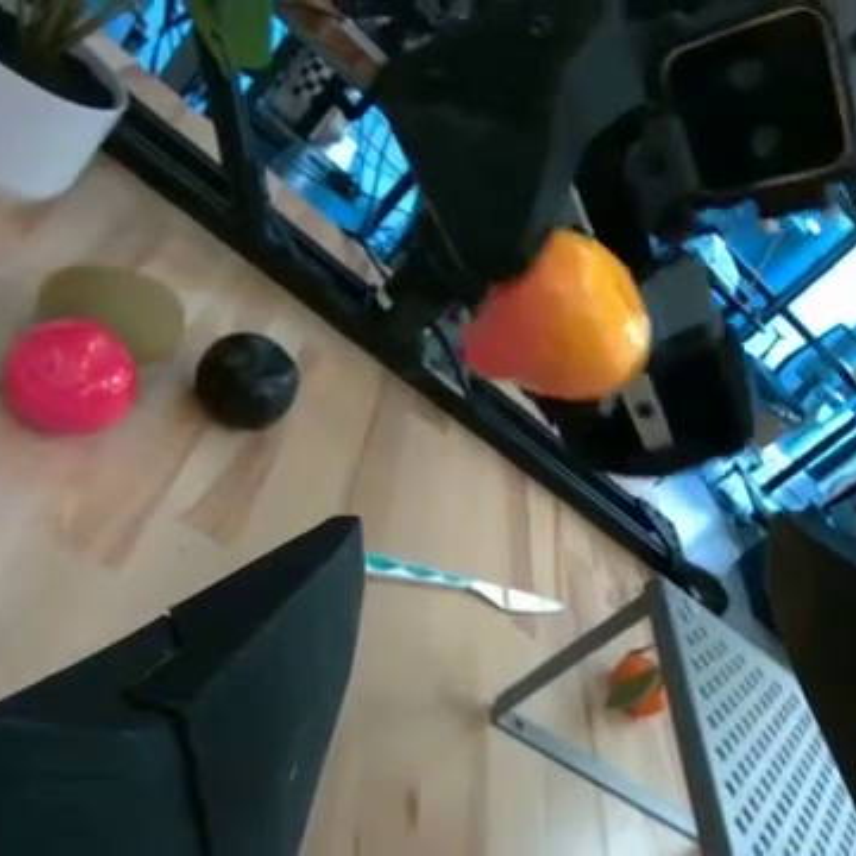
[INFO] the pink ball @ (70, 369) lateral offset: left: 21 cm
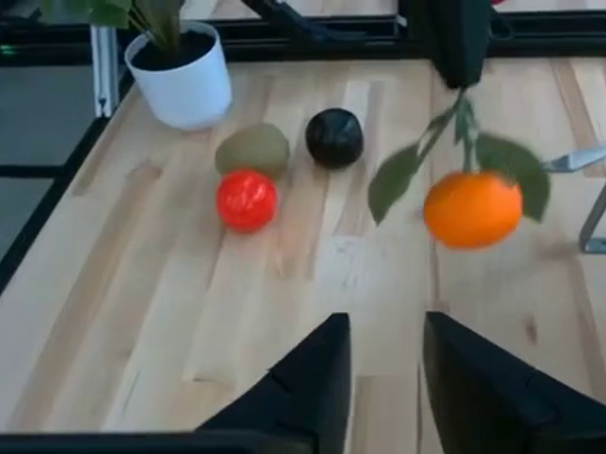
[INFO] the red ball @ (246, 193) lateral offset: left: 10 cm
